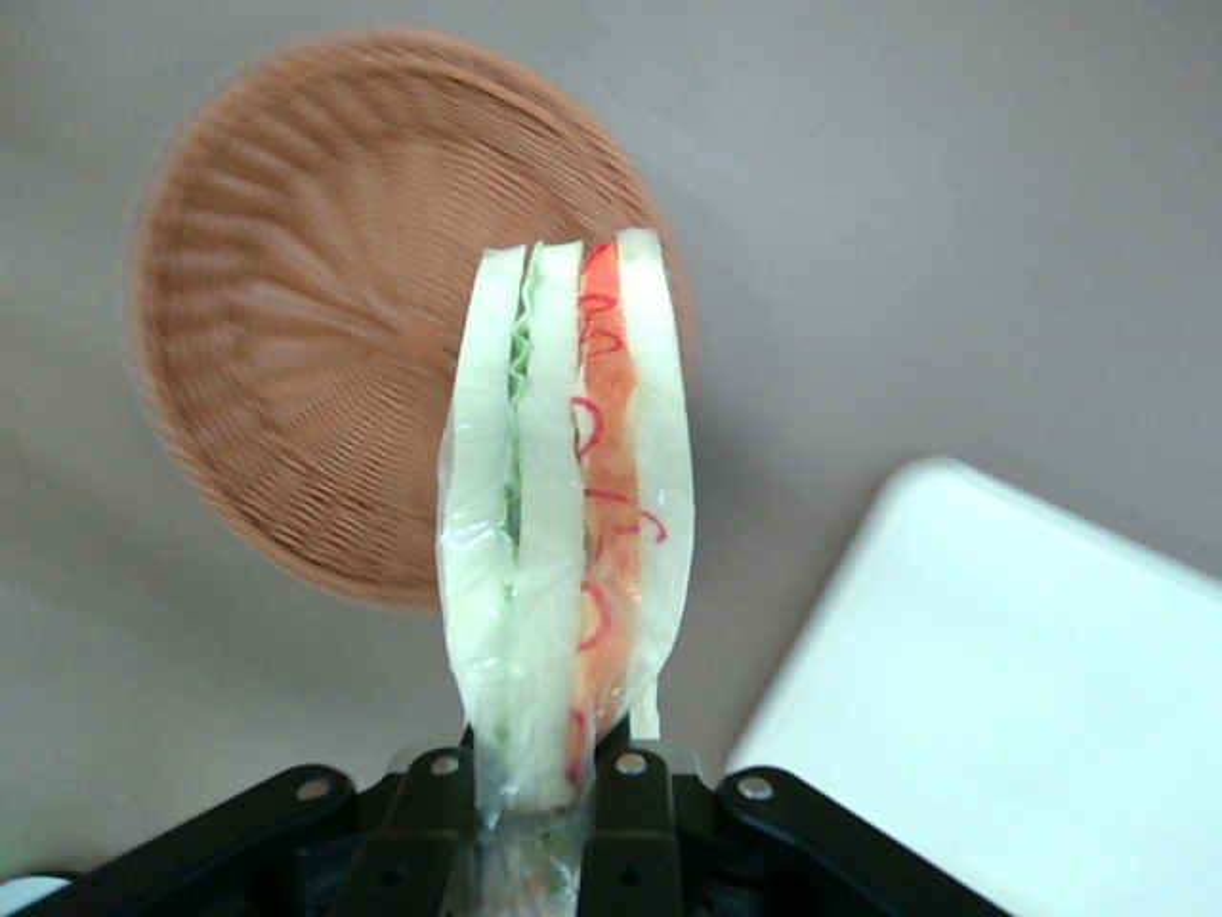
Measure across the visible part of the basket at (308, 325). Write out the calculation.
Actual span ≈ 27.9 cm
Edge pixels: (223, 515), (501, 60)
Span in the image = √((501 - 223)² + (515 - 60)²) = 533 px
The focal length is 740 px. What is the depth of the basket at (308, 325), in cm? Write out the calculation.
Depth = focal length · actual span / span in the image = 740 · 27.9 / 533 = 38.7 cm
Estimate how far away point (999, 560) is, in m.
0.438
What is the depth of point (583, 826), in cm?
12.3
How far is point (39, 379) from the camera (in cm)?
45.3
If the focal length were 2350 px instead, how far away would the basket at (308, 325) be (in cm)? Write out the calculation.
Depth = focal length · actual span / span in the image = 2350 · 27.9 / 533 = 123.0 cm
